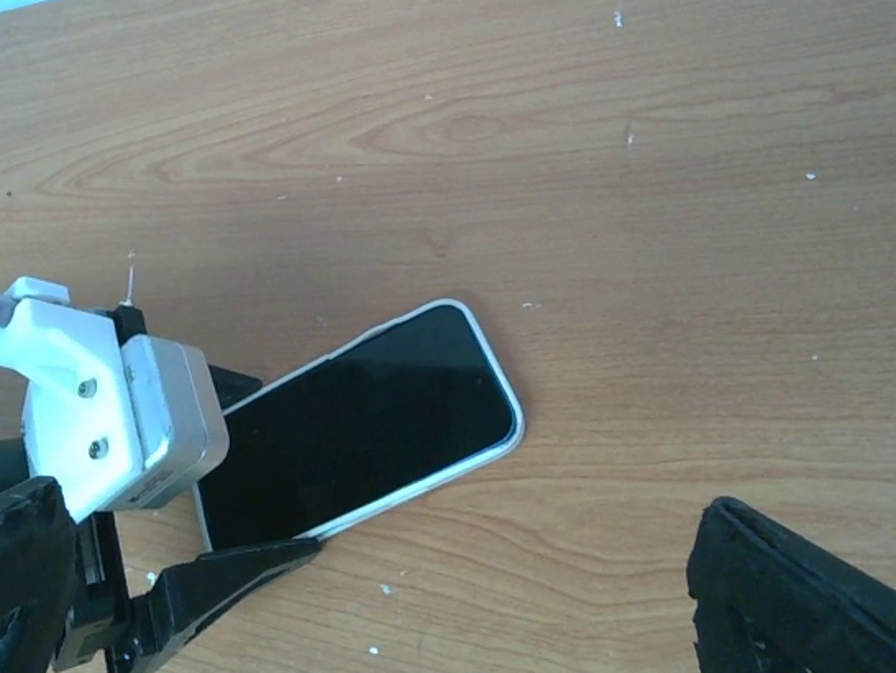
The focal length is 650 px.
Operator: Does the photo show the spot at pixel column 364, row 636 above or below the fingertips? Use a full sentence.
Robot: The spot at pixel column 364, row 636 appears below the fingertips in the photo.
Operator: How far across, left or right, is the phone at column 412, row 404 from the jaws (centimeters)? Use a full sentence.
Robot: Centering the tool tip on the phone at column 412, row 404 calls for a sideways translation of 1.2 centimeters right.
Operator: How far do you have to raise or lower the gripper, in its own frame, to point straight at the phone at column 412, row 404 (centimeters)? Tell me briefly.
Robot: Move 10.1 centimeters down.
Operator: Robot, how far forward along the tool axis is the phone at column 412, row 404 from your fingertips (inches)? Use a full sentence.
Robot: Projected onto the approach axis, the distance from the fingertips to the phone at column 412, row 404 comes to 6.3 inches.
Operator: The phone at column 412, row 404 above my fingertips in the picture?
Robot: Yes.
